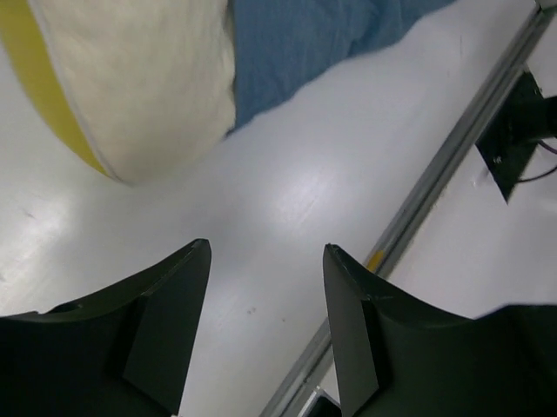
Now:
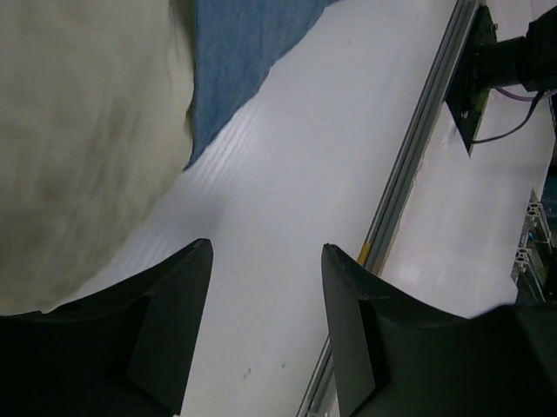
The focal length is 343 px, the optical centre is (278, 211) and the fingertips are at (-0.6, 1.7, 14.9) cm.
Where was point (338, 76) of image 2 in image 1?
[360, 108]
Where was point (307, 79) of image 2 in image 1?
[330, 106]
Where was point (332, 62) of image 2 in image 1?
[356, 97]
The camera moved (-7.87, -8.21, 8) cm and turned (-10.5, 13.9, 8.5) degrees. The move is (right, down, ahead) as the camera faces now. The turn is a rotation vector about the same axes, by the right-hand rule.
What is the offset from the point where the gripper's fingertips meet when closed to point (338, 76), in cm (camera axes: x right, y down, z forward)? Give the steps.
In image 1: (360, 108)
Lens distortion: small
Corrected for the turn = (360, 108) rotated by (10.5, -13.9, -8.5) degrees = (257, 32)
Parallax in x = 257 − 338 = -81 px
Pixels from centre = 257 − 278 = -21 px
Depth = (focal length × move right − pixels from centre × move ahead) ÷ parallax = (343 × (-7.87) − (-21) × 8) ÷ (-81) = (-2699.41 − (-168)) ÷ (-81) = -2531.41 ÷ (-81) = 31.3 cm
Right of the camera = (x − centre x) × depth ÷ focal length = (338 − 278) × 31.3 ÷ 343 = 5.5 cm
Down from the camera = (y − centre y) × depth ÷ focal length = (76 − 211) × 31.3 ÷ 343 = -12.3 cm
From the fingertips = (right, down, depth) − fingertips = (5.5, -12.3, 31.3) − (-0.6, 1.7, 14.9) = (6.1, -14.0, 16.4) cm
Between the fingers? no
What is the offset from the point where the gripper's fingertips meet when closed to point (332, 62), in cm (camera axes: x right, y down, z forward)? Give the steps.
In image 1: (356, 97)
Lens distortion: small
Corrected for the turn = (356, 97) rotated by (10.5, -13.9, -8.5) degrees = (251, 20)
Parallax in x = 251 − 332 = -81 px
Pixels from centre = 251 − 278 = -27 px
Depth = (focal length × move right − pixels from centre × move ahead) ÷ parallax = (343 × (-7.87) − (-27) × 8) ÷ (-81) = (-2699.41 − (-216)) ÷ (-81) = -2483.41 ÷ (-81) = 30.7 cm
Right of the camera = (x − centre x) × depth ÷ focal length = (332 − 278) × 30.7 ÷ 343 = 4.8 cm
Down from the camera = (y − centre y) × depth ÷ focal length = (62 − 211) × 30.7 ÷ 343 = -13.3 cm
From the fingertips = (right, down, depth) − fingertips = (4.8, -13.3, 30.7) − (-0.6, 1.7, 14.9) = (5.4, -15.0, 15.8) cm
Between the fingers? no
